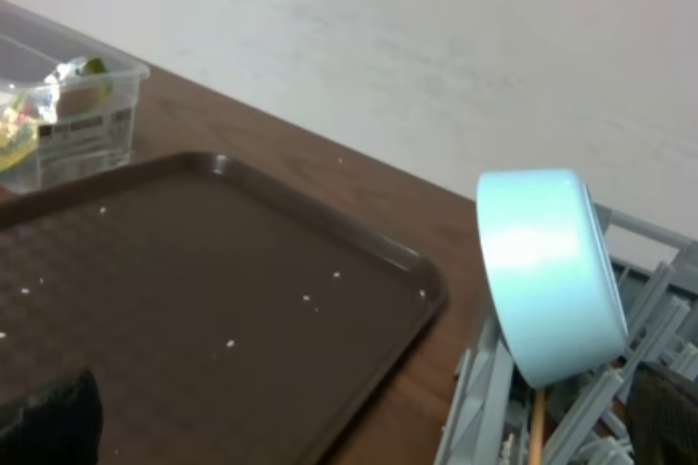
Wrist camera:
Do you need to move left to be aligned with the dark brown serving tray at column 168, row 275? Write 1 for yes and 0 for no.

1

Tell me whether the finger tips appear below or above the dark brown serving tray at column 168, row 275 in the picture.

Below.

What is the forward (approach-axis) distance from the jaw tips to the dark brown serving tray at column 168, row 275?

Approx. 0.251 m.

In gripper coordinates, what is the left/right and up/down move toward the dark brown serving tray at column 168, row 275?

0.144 m to the left; 0.122 m down.

